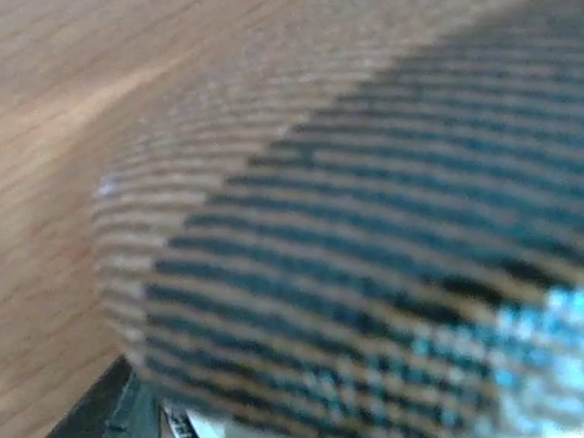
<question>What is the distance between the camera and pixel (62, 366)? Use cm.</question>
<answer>9.3 cm</answer>
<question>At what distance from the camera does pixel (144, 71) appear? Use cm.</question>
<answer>9.1 cm</answer>
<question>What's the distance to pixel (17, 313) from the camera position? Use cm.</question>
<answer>8.9 cm</answer>
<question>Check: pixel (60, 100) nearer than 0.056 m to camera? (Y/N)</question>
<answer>N</answer>
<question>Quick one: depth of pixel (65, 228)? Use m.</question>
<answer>0.090 m</answer>
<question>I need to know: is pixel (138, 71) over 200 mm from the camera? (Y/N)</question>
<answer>N</answer>
